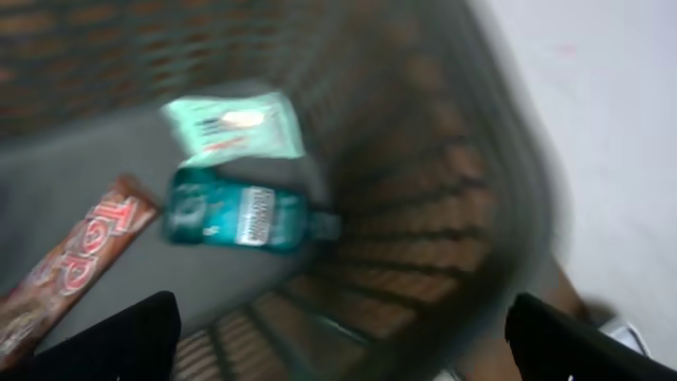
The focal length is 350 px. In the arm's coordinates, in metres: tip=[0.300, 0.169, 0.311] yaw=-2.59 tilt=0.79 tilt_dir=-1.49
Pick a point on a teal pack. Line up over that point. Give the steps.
Teal pack: at (237, 212)
Spot straight below the gripper: (222, 280)
Offset right in the picture ≈ 0.005 m
Offset up in the picture ≈ 0.066 m
Picture right, in the arm's axes = (cos(yaw), sin(yaw)) = (cos(-2.59), sin(-2.59)) = (-0.852, -0.524)
Picture up, in the arm's axes = (-sin(yaw), cos(yaw)) = (0.524, -0.852)
Move = offset right × picture right + offset up × picture up = 0.005 × (-0.852, -0.524) + 0.066 × (0.524, -0.852) = (0.030, -0.059) m
Target = tip + move = (0.300, 0.169) + (0.030, -0.059) = (0.330, 0.110) m
Distance to move = √(0.030² + (-0.059)²) = 0.066 m
Lined up before the move (within 0.02 m)? 0.066 ≥ 0.02, so no
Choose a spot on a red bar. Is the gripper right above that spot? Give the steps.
Red bar: at (74, 259)
Spot straight below the gripper: (222, 280)
Offset right in the picture ≈ -0.126 m
Offset up in the picture ≈ 0.017 m
Picture right, in the arm's axes = (cos(yaw), sin(yaw)) = (cos(-2.59), sin(-2.59)) = (-0.852, -0.524)
Picture up, in the arm's axes = (-sin(yaw), cos(yaw)) = (0.524, -0.852)
Move = offset right × picture right + offset up × picture up = -0.126 × (-0.852, -0.524) + 0.017 × (0.524, -0.852) = (0.116, 0.052) m
Target = tip + move = (0.300, 0.169) + (0.116, 0.052) = (0.416, 0.221) m
Distance to move = √(0.116² + 0.052²) = 0.127 m
Lined up (within 0.02 m)? 0.127 ≥ 0.02, so no
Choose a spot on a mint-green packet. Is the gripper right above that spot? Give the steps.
Mint-green packet: at (236, 125)
Spot straight below the gripper: (222, 280)
Offset right in the picture ≈ -0.001 m
Offset up in the picture ≈ 0.160 m
Picture right, in the arm's axes = (cos(yaw), sin(yaw)) = (cos(-2.59), sin(-2.59)) = (-0.852, -0.524)
Picture up, in the arm's axes = (-sin(yaw), cos(yaw)) = (0.524, -0.852)
Move = offset right × picture right + offset up × picture up = -0.001 × (-0.852, -0.524) + 0.160 × (0.524, -0.852) = (0.085, -0.136) m
Target = tip + move = (0.300, 0.169) + (0.085, -0.136) = (0.385, 0.033) m
Distance to move = √(0.085² + (-0.136)²) = 0.160 m
Lined up (within 0.02 m)? 0.160 ≥ 0.02, so no
